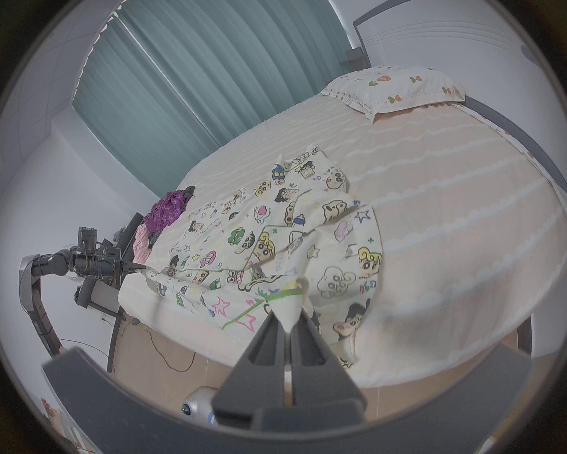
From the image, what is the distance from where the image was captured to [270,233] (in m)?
0.255

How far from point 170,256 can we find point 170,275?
0.071m

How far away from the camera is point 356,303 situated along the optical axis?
13.8 centimetres

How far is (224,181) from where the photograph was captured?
24.19 inches

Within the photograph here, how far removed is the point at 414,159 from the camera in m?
0.220

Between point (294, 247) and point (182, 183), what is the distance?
1.450 metres

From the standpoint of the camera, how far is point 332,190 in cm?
24.6

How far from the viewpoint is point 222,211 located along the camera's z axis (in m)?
0.449

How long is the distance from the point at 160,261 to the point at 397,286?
737 millimetres

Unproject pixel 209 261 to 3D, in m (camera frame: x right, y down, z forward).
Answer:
(-0.172, 0.079, 0.330)

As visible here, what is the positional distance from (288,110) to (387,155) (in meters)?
1.022

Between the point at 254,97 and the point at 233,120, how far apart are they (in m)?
0.323

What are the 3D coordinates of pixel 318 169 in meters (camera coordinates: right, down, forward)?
(0.077, -0.126, 0.315)

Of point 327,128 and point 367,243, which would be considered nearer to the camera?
point 367,243

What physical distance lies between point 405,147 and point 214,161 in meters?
1.165

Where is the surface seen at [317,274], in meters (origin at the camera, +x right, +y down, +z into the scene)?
(0.045, 0.063, 0.197)

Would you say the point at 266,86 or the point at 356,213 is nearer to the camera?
the point at 356,213

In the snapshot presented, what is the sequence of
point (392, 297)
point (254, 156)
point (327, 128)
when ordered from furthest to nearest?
point (254, 156) > point (327, 128) > point (392, 297)

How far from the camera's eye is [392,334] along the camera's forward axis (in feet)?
0.393

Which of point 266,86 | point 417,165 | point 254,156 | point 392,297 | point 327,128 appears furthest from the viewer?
point 266,86

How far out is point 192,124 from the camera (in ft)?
4.389

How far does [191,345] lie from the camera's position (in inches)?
9.36

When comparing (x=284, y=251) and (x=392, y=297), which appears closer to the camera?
(x=392, y=297)
